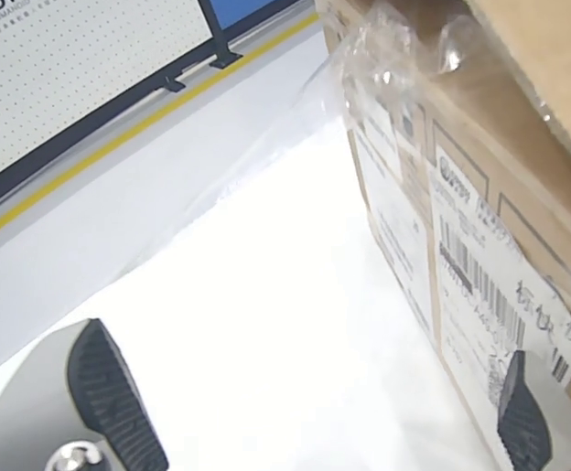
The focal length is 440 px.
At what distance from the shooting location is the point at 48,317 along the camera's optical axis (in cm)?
146.6

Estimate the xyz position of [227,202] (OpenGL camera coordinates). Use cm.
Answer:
(-5.0, 2.8, -40.5)

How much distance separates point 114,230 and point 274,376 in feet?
5.192

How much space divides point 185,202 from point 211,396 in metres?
1.488

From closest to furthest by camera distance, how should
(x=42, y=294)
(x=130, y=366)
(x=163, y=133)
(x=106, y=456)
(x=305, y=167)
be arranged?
(x=106, y=456)
(x=130, y=366)
(x=305, y=167)
(x=42, y=294)
(x=163, y=133)

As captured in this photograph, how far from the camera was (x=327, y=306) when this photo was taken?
28.9 centimetres

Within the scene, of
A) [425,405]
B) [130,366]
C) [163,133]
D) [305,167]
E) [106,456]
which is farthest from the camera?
[163,133]

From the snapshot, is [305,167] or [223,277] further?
[305,167]

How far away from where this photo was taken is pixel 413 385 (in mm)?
230

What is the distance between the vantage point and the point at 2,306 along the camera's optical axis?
1591 mm

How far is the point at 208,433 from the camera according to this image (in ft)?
0.820

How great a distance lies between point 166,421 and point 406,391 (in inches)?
5.95

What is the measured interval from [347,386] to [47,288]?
5.273ft

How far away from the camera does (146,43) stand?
90.00 inches

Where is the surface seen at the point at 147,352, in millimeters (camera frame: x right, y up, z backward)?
(-99, -82, -310)

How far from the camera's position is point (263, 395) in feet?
0.841

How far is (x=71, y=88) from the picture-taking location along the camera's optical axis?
215.6 cm

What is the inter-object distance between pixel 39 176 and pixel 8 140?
19.0cm

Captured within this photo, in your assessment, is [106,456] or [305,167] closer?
[106,456]

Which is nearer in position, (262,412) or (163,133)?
(262,412)

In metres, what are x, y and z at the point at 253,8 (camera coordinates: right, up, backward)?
(-0.160, 1.163, -2.561)

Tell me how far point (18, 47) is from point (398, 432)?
7.438 ft

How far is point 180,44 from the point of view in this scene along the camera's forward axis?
7.828ft
